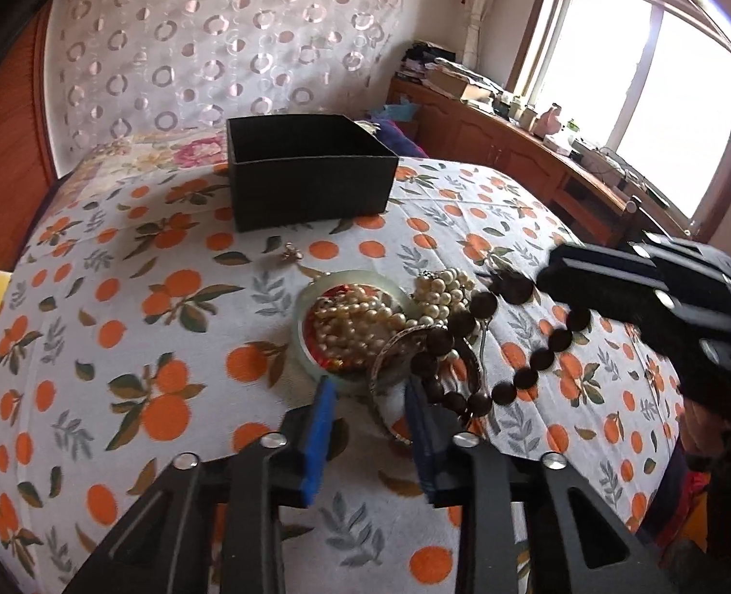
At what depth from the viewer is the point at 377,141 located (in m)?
0.235

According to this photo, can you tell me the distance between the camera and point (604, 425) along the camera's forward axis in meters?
0.153

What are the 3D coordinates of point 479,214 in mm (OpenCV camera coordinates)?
(127, -93, 306)

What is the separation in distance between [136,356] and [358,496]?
5.42 inches

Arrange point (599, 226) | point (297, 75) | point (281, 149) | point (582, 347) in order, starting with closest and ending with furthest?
point (582, 347), point (281, 149), point (599, 226), point (297, 75)

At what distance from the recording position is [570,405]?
16.1 cm

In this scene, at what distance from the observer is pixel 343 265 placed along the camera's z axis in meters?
0.205

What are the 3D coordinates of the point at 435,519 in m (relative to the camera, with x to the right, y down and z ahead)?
(0.032, 0.102, 0.106)

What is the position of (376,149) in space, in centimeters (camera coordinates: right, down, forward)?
(0.9, -12.9, 23.8)

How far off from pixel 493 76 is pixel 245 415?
230.0 centimetres

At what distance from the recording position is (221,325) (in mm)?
154

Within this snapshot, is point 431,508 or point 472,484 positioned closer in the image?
point 472,484

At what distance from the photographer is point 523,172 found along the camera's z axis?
1207 mm

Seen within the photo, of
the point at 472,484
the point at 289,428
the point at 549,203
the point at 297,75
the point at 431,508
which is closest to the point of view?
the point at 472,484

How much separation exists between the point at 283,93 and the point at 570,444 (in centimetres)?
220.1

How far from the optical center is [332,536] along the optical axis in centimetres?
9.5

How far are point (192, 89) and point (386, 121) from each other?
1257 mm

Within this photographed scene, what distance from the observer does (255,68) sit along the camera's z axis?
139.4 cm

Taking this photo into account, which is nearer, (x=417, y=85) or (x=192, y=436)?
(x=192, y=436)

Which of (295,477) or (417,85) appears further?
(417,85)

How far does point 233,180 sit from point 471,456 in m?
0.206

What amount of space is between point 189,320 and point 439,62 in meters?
2.032

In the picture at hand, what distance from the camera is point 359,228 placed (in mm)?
238
